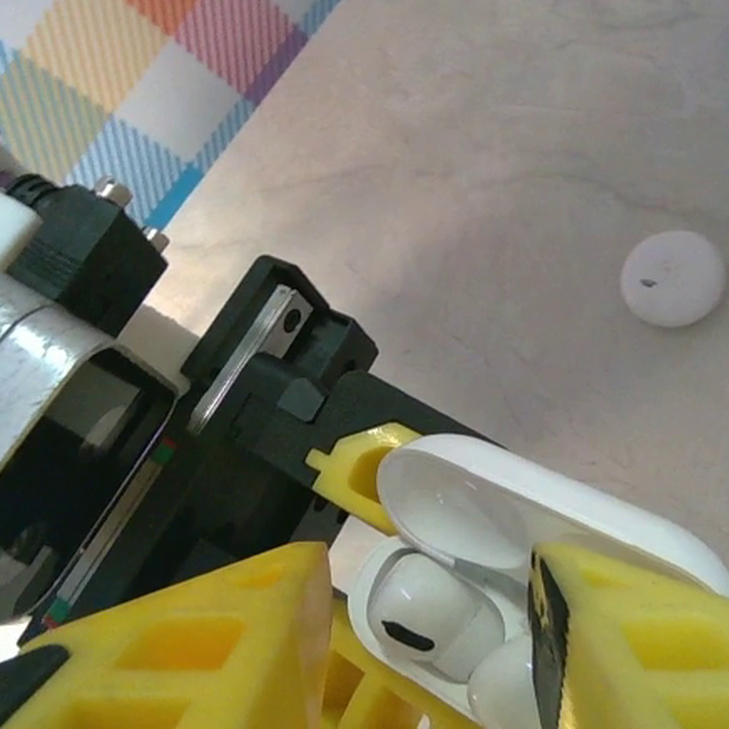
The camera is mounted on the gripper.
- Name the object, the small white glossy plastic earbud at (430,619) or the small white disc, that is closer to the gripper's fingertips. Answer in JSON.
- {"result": "small white glossy plastic earbud"}
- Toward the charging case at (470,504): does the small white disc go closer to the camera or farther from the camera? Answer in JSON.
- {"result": "closer"}
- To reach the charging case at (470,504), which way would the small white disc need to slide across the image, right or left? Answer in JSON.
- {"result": "left"}
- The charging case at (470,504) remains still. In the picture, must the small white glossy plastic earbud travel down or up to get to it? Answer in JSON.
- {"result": "up"}
